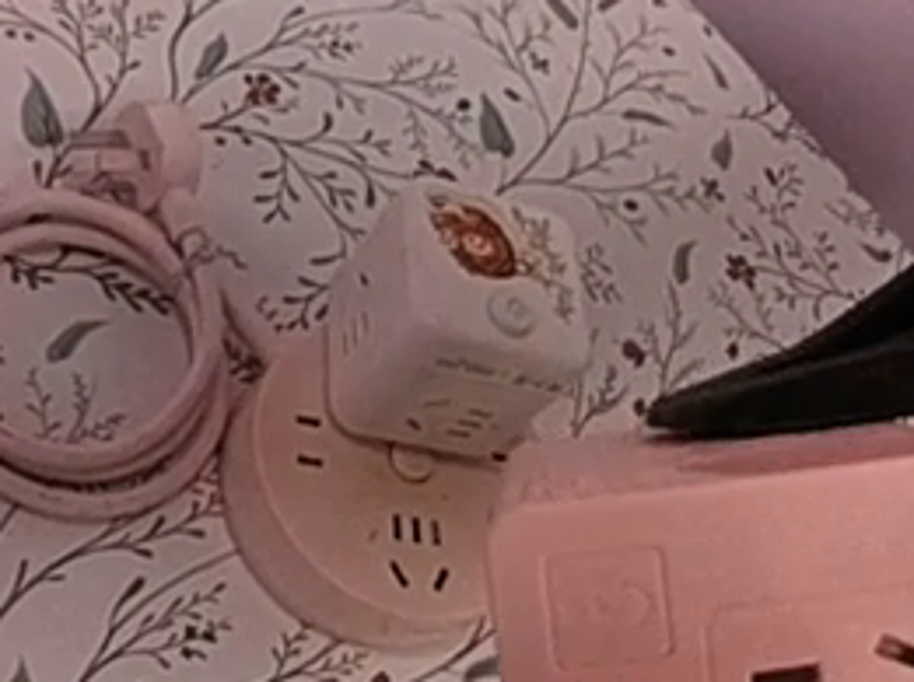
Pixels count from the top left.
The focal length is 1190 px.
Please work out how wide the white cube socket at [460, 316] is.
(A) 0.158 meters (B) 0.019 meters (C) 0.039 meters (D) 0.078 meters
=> D
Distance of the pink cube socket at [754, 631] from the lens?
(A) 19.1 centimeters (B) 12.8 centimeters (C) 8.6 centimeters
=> B
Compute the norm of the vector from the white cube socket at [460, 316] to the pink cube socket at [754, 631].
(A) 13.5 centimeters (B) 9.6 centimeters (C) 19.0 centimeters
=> C
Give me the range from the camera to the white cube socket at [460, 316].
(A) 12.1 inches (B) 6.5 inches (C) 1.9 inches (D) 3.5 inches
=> A
